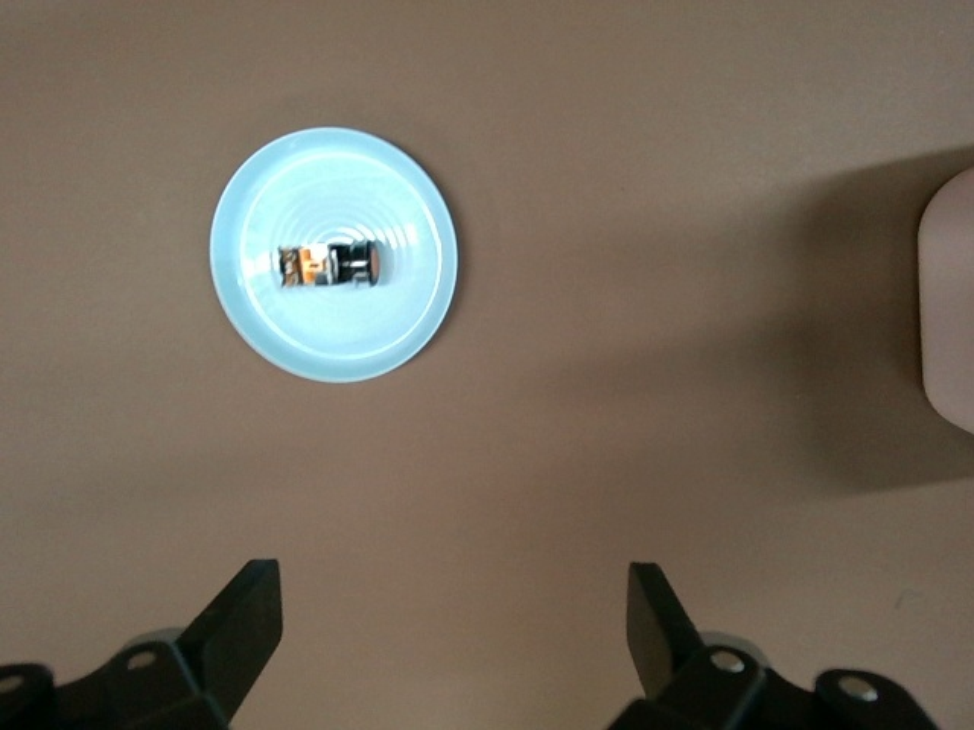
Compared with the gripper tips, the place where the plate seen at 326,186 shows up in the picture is higher.
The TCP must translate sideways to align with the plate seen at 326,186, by 0.113 metres left.
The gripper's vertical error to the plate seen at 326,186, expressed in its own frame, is 0.175 metres up.
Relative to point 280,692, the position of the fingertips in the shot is higher.
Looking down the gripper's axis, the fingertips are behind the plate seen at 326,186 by 0.288 metres.
